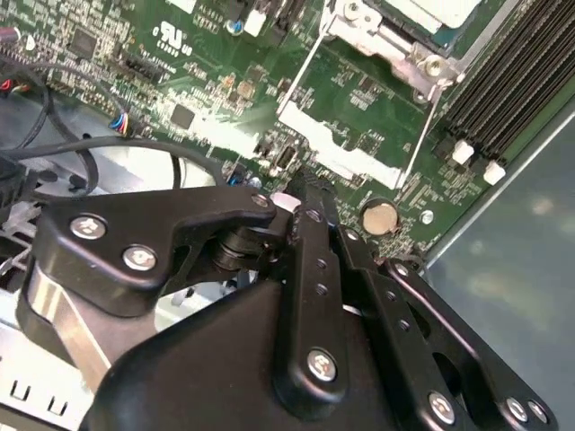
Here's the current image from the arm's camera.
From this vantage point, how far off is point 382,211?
0.200 m
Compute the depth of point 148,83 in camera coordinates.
0.184 m
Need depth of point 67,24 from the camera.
0.174 m
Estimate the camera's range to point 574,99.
0.172 m
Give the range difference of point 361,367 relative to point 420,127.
-0.109 m
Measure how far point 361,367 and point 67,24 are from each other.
0.202 m
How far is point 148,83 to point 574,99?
0.213 m
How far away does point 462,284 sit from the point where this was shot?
0.209 m
